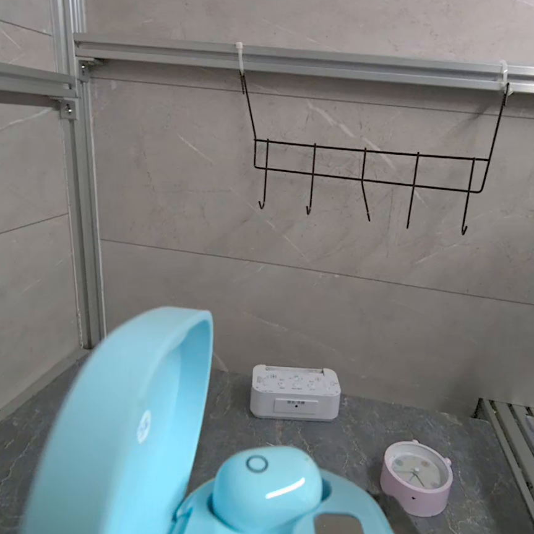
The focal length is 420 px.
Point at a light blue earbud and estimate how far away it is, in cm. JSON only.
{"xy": [267, 489], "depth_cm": 8.0}
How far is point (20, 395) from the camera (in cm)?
65.8
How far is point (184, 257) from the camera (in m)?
0.760
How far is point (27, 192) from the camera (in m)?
0.630
